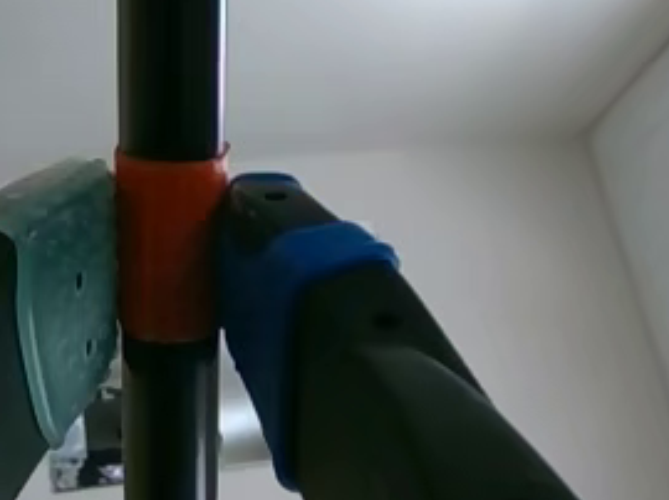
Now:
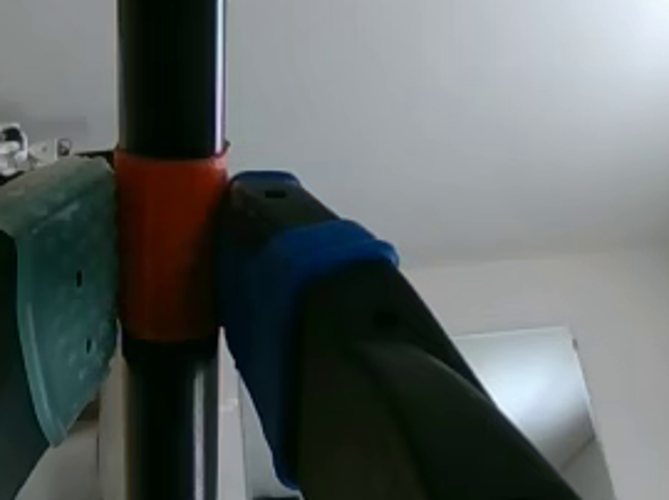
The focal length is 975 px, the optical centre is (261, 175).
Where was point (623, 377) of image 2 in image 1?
[421, 270]
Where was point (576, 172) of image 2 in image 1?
[384, 66]
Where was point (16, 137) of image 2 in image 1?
out of view
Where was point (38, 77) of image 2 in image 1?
out of view
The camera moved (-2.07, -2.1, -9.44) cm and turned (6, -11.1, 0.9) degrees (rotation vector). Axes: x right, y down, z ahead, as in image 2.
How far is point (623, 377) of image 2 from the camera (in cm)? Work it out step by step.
Match in image 1: (421, 270)
Lens distortion: small
Without the rotation = (421, 270) rotated by (-6, 11.1, -0.9) degrees = (631, 379)
Disparity in x = 631 − 623 = 8 px, too small to triangulate
Depth by eye ≈ 255.1 cm
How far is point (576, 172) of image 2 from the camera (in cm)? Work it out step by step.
Match in image 1: (384, 66)
Lens distortion: small
Without the rotation = (384, 66) rotated by (-6, 11.1, -0.9) degrees = (581, 163)
Disparity in y = 163 − 172 = -9 px, too small to triangulate
Depth by eye ≈ 235.2 cm
